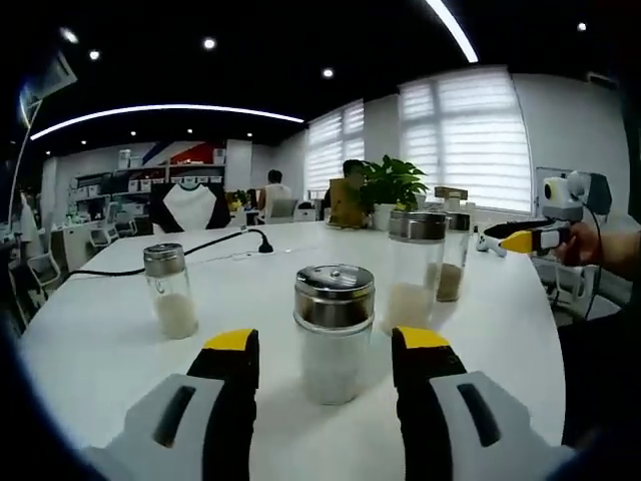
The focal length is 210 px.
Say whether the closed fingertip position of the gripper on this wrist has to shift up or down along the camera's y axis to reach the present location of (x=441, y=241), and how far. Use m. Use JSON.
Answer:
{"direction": "up", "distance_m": 0.048}

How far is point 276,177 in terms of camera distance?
9.243ft

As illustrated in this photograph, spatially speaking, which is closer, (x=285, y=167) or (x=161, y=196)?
(x=161, y=196)

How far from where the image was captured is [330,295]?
0.311 ft

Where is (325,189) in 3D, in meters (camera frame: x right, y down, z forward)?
(-0.049, -0.909, 3.933)

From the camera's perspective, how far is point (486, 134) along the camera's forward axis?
162.8 centimetres

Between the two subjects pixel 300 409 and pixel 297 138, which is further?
pixel 297 138

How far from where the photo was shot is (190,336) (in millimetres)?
160

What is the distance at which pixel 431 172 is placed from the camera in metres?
2.27

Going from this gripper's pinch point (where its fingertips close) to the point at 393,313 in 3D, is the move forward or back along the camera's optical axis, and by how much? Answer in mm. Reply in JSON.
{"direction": "forward", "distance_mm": 57}

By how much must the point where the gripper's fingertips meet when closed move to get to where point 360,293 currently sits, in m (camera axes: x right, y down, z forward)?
(0.018, -0.024, -0.027)

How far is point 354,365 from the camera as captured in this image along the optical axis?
0.362ft

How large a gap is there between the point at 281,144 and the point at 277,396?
566.3 centimetres

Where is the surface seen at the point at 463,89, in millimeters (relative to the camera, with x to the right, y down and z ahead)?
(1640, -1789, 1665)

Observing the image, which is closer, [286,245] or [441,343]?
[441,343]

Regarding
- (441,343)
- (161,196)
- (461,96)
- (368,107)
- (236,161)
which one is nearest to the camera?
(441,343)

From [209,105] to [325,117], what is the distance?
2230 millimetres

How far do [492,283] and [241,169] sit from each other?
5.33 meters

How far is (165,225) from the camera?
2.600 feet

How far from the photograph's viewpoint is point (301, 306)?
10.2 centimetres

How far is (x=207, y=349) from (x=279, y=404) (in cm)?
7.0

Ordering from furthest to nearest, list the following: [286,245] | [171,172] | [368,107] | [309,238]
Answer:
[171,172]
[368,107]
[309,238]
[286,245]

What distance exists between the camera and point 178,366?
0.12 meters

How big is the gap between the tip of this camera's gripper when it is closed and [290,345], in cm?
7.4

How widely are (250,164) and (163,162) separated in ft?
7.46

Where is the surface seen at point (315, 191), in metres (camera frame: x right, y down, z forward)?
(-0.233, -0.922, 4.164)

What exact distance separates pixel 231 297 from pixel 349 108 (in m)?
3.80
